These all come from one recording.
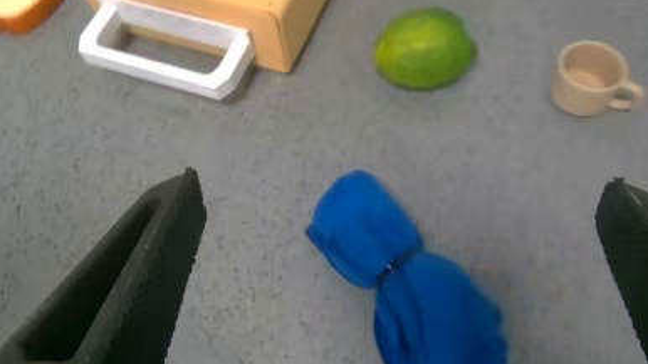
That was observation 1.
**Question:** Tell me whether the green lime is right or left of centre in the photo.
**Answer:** right

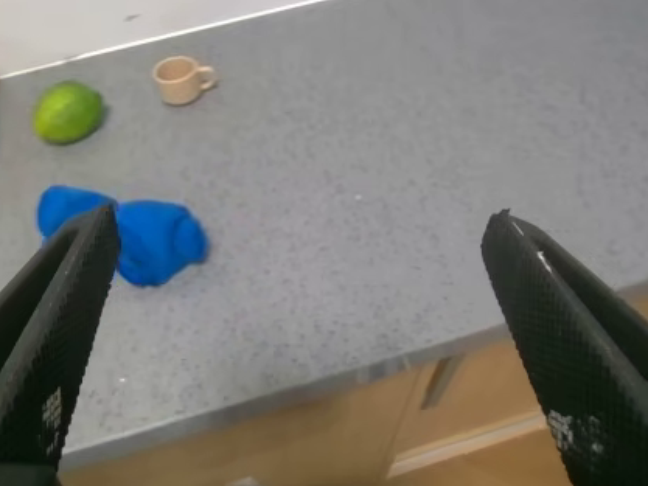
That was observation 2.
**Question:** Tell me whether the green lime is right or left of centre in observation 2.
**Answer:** left

